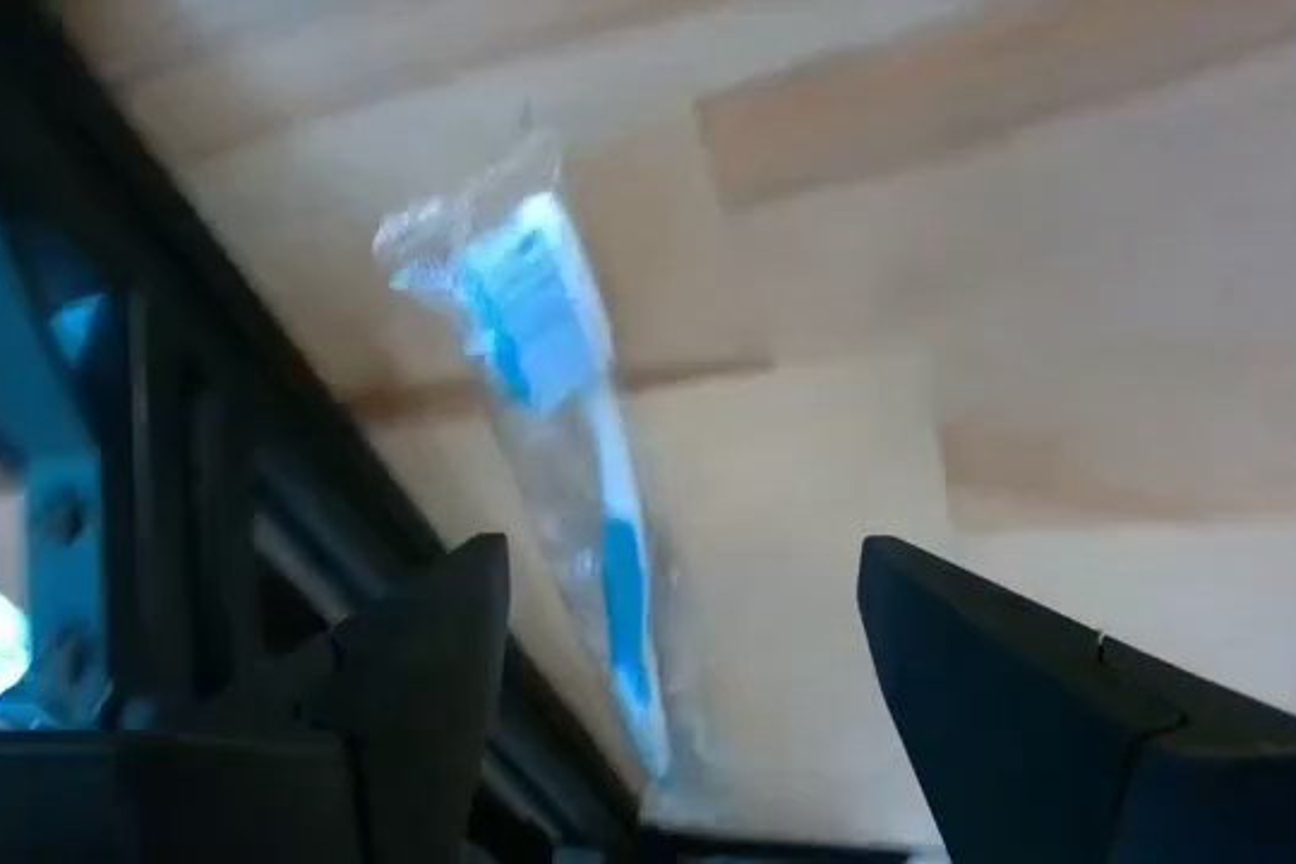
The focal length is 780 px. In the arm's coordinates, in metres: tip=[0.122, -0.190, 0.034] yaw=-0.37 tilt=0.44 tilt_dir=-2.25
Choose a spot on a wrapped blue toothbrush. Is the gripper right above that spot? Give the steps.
Wrapped blue toothbrush: pixel (562, 445)
Where the gripper would land: (689, 436)
Offset right in the image ≈ -0.023 m
Offset up in the image ≈ -0.006 m
Image right, in the arm's axes = (cos(yaw), sin(yaw)) = (cos(-0.37), sin(-0.37)) = (0.932, -0.362)
Image up, in the arm's axes = (-sin(yaw), cos(yaw)) = (0.362, 0.932)
Move = offset right × image right + offset up × image up = -0.023 × (0.932, -0.362) + (-0.006) × (0.362, 0.932) = (-0.024, 0.003) m
New position = tip + move = (0.122, -0.190) + (-0.024, 0.003) = (0.098, -0.187) m
Length of the move = √((-0.024)² + 0.003²) = 0.024 m
Lined up (within 0.02 m)? 0.024 ≥ 0.02, so no
